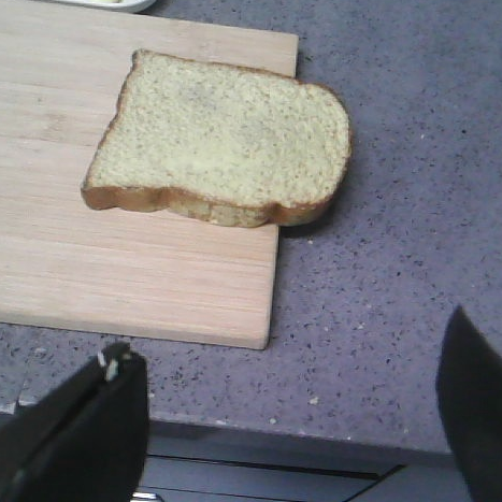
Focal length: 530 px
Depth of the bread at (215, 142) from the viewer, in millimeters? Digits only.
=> 304
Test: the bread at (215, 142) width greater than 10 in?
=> no
